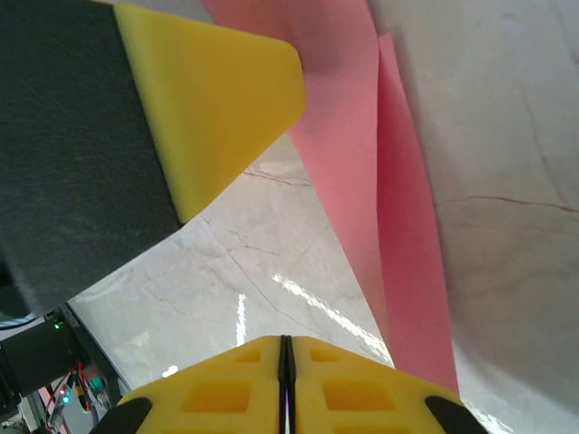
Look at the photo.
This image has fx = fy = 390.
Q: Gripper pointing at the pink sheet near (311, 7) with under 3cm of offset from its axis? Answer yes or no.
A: no
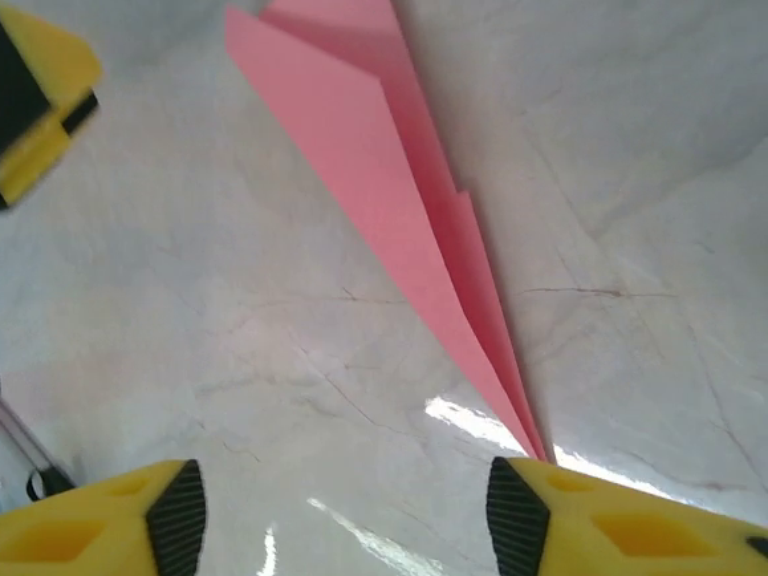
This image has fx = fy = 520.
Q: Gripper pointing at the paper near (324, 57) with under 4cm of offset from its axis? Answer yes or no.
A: no
